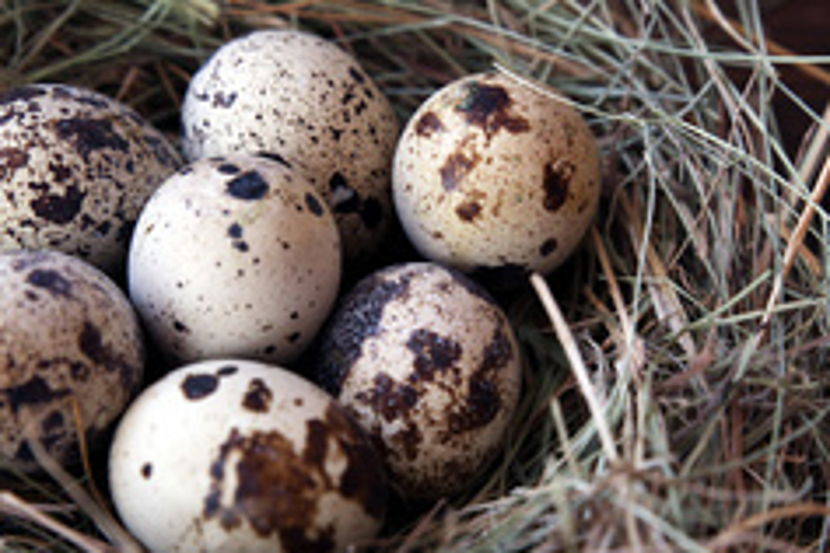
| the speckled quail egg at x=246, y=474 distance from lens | 24.3 cm |
